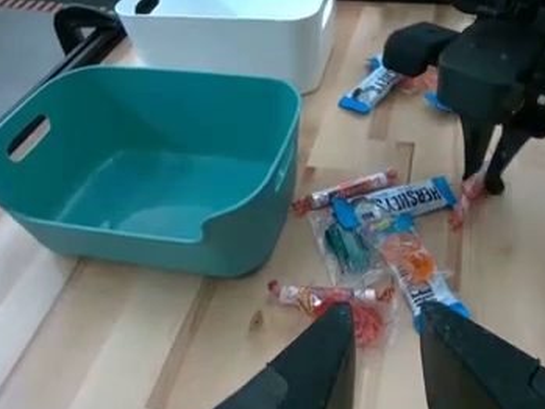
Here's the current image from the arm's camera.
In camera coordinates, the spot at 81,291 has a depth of 365 mm.
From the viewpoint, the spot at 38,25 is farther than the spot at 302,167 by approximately 2293 mm.
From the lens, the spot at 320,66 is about 506 mm away.
